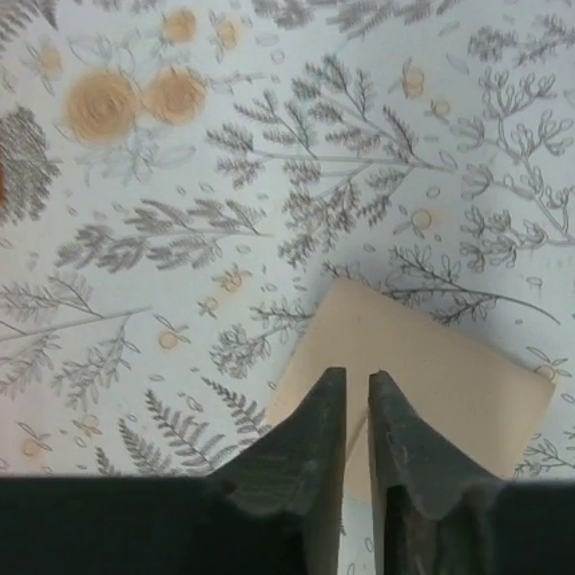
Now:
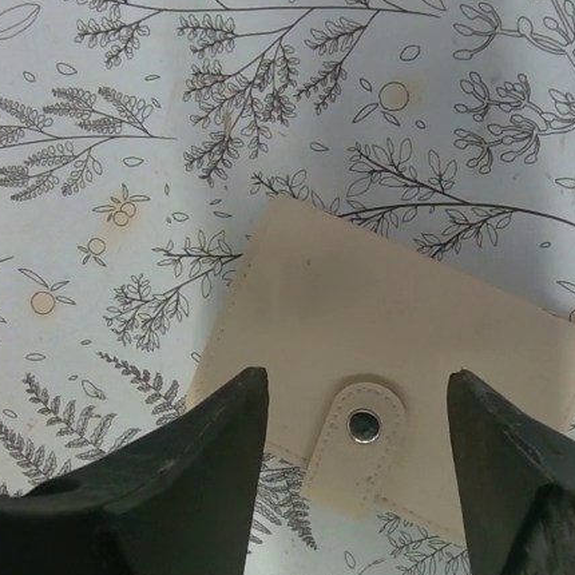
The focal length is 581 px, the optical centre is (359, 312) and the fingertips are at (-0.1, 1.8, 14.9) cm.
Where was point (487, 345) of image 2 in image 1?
[474, 386]
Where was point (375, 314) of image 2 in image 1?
[400, 359]
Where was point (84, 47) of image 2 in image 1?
[221, 175]
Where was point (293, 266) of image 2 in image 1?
[348, 323]
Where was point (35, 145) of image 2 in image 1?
[179, 234]
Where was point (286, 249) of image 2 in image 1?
[344, 312]
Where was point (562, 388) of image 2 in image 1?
[523, 420]
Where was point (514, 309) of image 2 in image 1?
[493, 360]
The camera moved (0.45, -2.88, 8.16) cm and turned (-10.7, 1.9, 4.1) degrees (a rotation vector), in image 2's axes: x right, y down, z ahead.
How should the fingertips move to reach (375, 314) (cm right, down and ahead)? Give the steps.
Same point in image 1: (400, 359)
Lens distortion: small
Corrected for the turn = (400, 359) rotated by (10.7, -1.9, -4.1) degrees = (380, 248)
Shift in y = 248 - 314 = -66 px
Pixels from centre = 248 - 312 = -64 px
Depth = (focal length * move down - pixels from centre * move ahead) / shift = (581 * (-2.88) - (-64) * 8.16) / (-66) = (-1673.28 - (-522.24)) / (-66) = -1151.04 / (-66) = 17.4 cm
Right of the camera = (x - centre x) * depth / focal length = (375 - 359) * 17.4 / 581 = 0.5 cm
Down from the camera = (y - centre y) * depth / focal length = (314 - 312) * 17.4 / 581 = 0.1 cm
Offset = (right, down, depth) - fingertips = (0.5, 0.1, 17.4) - (-0.1, 1.8, 14.9) = (0.6, -1.7, 2.5) cm
If I closed now, would that point be between the fingertips? no
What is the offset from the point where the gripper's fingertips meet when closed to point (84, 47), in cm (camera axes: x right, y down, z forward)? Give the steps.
Same point in image 1: (221, 175)
Lens distortion: small
Corrected for the turn = (221, 175) rotated by (10.7, -1.9, -4.1) degrees = (177, 64)
Shift in x = 177 - 84 = 93 px
Pixels from centre = 177 - 359 = -182 px
Depth = (focal length * move right - pixels from centre * move ahead) / shift = (581 * 0.45 - (-182) * 8.16) / 93 = (261.45 - (-1485.12)) / 93 = 1746.57 / 93 = 18.8 cm
Right of the camera ≈ -9.0 cm
Down from the camera ≈ -8.7 cm
Offset = (right, down, depth) - fingertips = (-9.0, -8.7, 18.8) - (-0.1, 1.8, 14.9) = (-8.9, -10.5, 3.9) cm
If I closed now, would that point be between the fingertips? no
